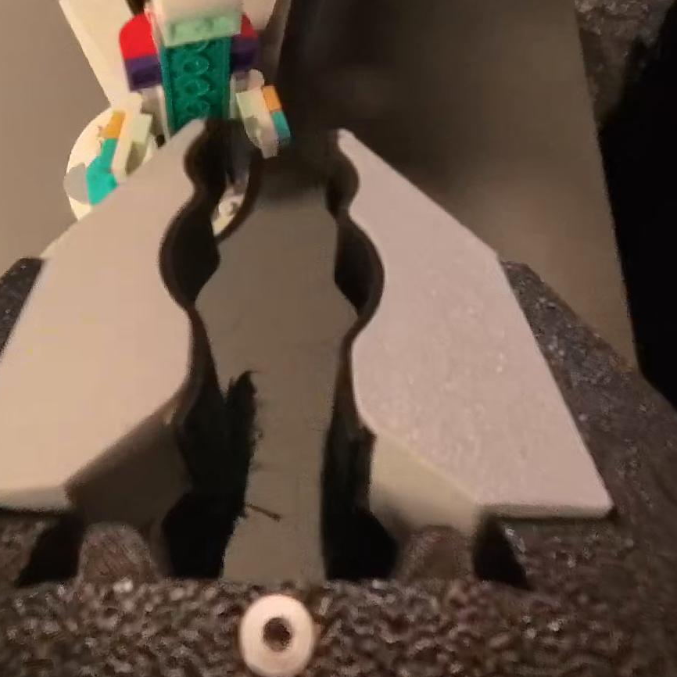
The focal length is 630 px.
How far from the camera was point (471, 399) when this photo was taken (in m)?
0.08

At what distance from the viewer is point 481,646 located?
57 mm

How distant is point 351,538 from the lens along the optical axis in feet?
0.66

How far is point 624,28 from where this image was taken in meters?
0.36

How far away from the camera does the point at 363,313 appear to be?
105 mm

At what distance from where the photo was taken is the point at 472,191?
8.95 inches
